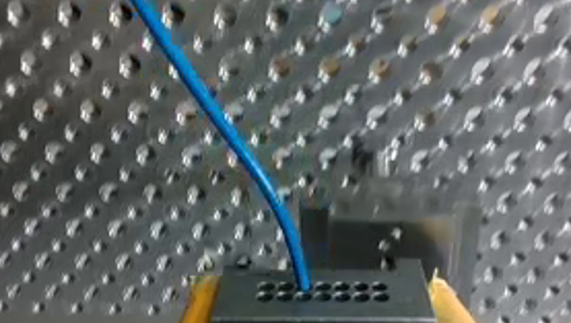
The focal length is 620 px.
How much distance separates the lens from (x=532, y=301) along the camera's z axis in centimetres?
30.3

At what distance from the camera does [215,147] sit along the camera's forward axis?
273 mm

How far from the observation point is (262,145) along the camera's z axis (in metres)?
0.270

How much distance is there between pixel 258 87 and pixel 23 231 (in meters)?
0.140

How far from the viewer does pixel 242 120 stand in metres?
0.265

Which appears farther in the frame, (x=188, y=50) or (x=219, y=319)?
(x=188, y=50)

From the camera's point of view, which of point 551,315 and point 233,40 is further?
point 551,315

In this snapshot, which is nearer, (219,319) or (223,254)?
(219,319)

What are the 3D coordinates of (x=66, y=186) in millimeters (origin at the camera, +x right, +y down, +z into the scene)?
(-100, 12, 289)

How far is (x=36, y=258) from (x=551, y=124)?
0.815 feet

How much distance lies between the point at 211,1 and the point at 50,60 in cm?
7.2

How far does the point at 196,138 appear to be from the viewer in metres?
0.272

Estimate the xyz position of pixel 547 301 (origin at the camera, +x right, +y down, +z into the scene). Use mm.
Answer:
(130, 69, 299)

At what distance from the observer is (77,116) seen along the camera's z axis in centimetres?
27.2

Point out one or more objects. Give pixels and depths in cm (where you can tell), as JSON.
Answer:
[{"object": "blue cable", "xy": [211, 108]}, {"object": "connector", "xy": [324, 313], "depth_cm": 10.9}, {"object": "fixture", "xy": [396, 233]}]

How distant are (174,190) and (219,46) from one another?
73mm

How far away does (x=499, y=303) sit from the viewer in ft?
0.992

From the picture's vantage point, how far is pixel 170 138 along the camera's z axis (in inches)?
10.73
